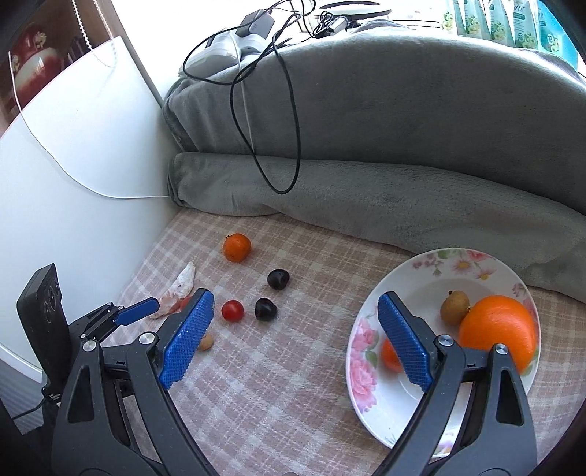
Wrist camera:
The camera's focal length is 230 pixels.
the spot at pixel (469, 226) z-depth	16.6 centimeters
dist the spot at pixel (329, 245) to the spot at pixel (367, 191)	8.0 centimeters
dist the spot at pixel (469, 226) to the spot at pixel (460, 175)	4.9 centimeters
